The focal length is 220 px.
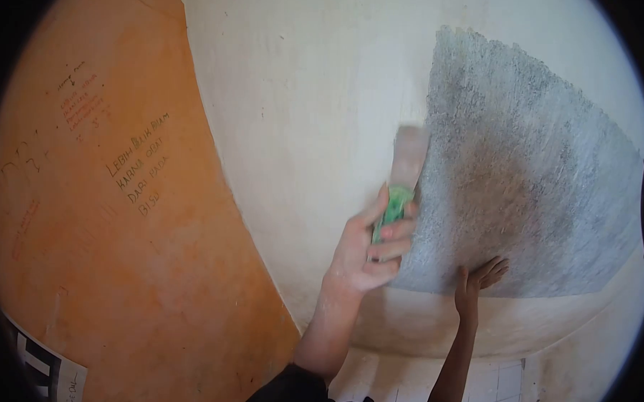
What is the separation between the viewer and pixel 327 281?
267 mm

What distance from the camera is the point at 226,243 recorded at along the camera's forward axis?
17.00 inches

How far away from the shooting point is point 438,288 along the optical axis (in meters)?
0.466

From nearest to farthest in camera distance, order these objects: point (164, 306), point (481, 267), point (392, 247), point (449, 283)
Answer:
point (392, 247)
point (164, 306)
point (481, 267)
point (449, 283)

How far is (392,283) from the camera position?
0.500m

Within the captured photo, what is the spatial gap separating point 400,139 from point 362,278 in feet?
0.571

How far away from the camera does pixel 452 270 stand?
1.338ft

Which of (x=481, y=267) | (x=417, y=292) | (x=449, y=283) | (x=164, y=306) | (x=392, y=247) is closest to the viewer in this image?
(x=392, y=247)

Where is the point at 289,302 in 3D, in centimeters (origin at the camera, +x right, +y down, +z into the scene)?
(-12.9, 39.8, 79.4)

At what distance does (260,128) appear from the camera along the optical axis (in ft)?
1.025

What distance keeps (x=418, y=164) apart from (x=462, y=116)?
0.087 metres

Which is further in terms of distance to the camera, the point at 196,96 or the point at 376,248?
the point at 196,96

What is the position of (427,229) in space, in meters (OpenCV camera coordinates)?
(0.185, 0.049, 0.352)

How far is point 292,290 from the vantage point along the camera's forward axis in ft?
2.324

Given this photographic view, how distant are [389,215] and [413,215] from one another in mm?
30

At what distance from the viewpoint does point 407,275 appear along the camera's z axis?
0.460m

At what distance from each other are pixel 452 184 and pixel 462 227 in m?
0.096

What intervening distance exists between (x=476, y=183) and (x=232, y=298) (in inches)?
21.86

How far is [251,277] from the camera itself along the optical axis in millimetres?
551

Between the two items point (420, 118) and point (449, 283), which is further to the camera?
point (449, 283)

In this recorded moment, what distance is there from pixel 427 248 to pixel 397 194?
0.208 m

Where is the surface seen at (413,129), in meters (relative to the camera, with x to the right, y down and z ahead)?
(0.110, -0.087, 0.239)

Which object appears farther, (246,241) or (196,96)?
(246,241)
